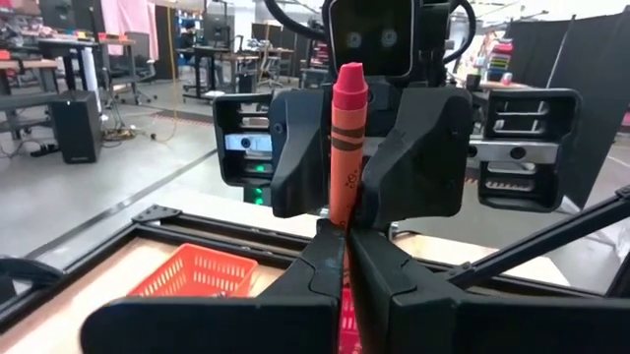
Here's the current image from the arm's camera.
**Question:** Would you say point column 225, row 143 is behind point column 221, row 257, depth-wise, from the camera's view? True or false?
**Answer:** False.

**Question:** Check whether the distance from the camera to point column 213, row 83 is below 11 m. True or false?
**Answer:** True.

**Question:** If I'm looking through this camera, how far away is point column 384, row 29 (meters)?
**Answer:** 0.167 m.

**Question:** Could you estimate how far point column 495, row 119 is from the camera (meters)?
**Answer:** 0.155 m.

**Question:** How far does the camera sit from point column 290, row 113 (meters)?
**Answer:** 0.156 m.

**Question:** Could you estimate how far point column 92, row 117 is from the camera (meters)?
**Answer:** 2.954 m.

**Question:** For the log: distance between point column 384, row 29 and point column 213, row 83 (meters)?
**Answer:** 5.864 m.

